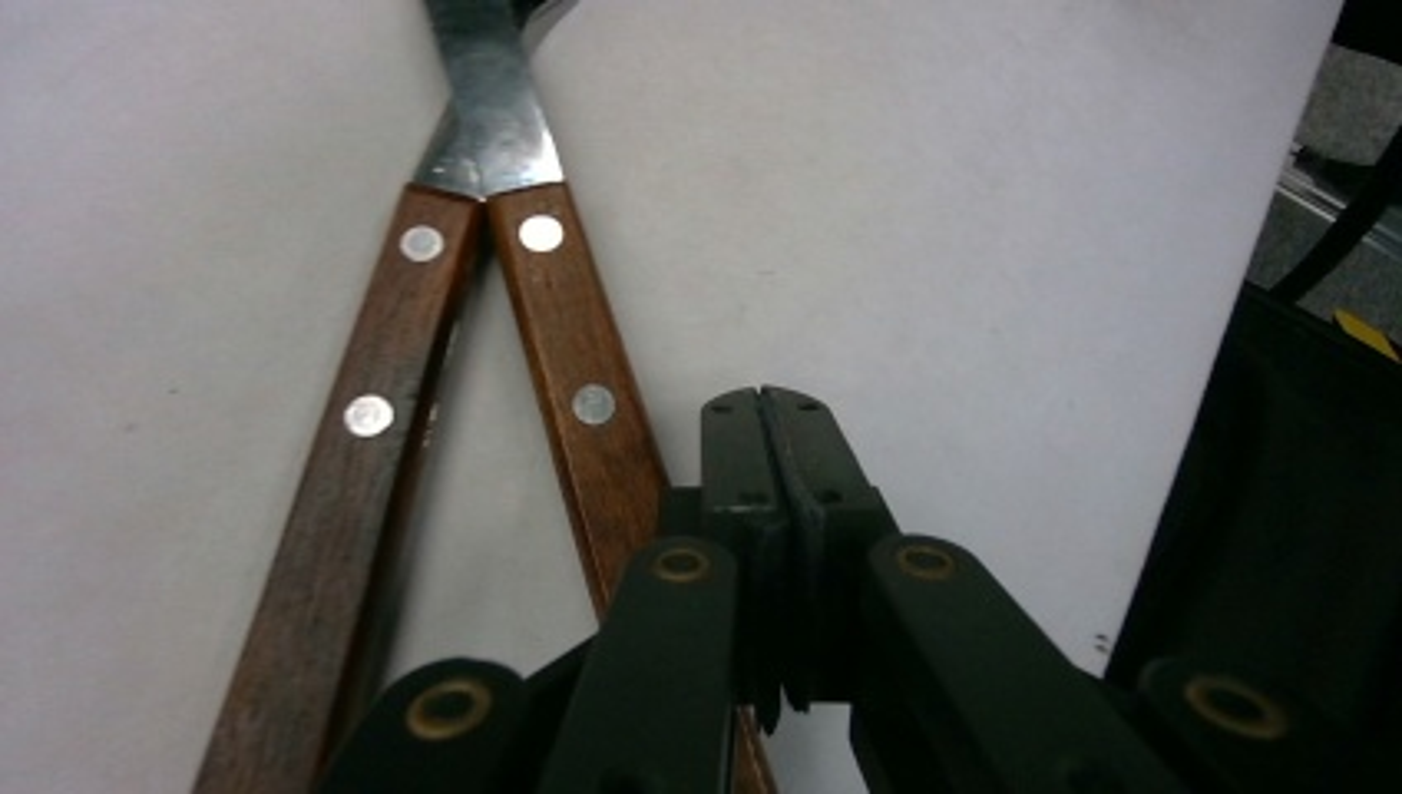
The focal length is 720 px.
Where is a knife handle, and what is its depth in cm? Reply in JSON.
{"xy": [295, 686], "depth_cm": 8.8}
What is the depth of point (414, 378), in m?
0.101
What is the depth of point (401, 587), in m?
0.101
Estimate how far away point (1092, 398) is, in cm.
12.7
